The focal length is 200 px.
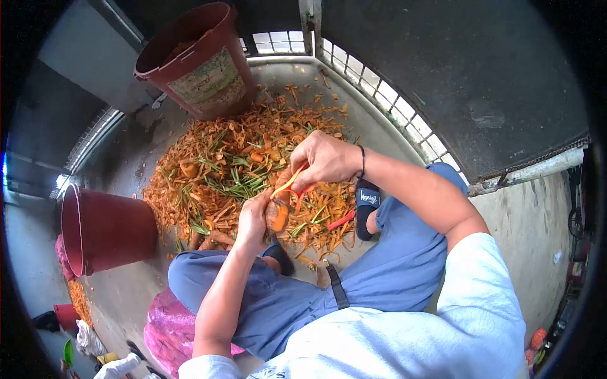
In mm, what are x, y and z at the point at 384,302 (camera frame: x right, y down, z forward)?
(174, 228, 329)

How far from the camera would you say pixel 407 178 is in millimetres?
273

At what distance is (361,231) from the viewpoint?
74.7cm

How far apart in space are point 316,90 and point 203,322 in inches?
40.38

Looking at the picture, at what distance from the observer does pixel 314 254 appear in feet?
2.594

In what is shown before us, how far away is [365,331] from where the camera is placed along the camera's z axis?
8.70 inches

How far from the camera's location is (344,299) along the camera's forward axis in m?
0.354

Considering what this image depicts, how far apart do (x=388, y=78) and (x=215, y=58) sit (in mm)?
647

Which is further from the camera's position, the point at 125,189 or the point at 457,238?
the point at 125,189

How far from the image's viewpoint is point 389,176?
282mm

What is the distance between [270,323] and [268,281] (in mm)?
115

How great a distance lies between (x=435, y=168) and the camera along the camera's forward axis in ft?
1.085

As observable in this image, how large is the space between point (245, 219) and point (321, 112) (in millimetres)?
726

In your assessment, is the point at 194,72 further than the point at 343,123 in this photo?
No

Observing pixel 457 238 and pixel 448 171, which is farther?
pixel 448 171

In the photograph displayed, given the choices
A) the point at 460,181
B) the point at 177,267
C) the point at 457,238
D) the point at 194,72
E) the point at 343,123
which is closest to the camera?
the point at 457,238

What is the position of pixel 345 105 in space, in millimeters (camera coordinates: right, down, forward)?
(221, -428, 872)

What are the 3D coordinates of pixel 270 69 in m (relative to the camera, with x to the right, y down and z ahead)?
(-0.174, -0.704, 0.937)

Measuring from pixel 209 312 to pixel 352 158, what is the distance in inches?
14.55

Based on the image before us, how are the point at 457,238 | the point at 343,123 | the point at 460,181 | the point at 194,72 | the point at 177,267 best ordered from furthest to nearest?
the point at 343,123 > the point at 194,72 > the point at 177,267 > the point at 460,181 > the point at 457,238

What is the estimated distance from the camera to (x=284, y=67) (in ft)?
3.048

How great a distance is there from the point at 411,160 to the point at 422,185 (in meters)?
0.602

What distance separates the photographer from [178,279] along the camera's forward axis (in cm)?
34.0
